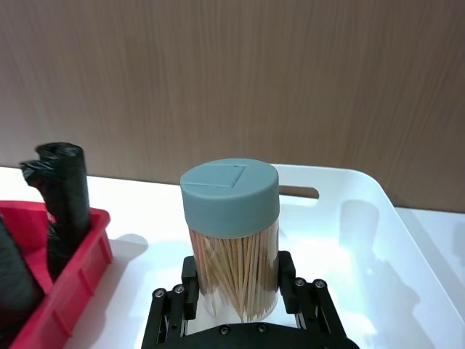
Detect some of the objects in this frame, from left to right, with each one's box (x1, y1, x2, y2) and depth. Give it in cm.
1. red plastic basket: [0, 201, 113, 349]; 26.1 cm
2. black plastic bag roll: [20, 143, 90, 280]; 27.3 cm
3. white plastic tray: [66, 165, 465, 349]; 29.1 cm

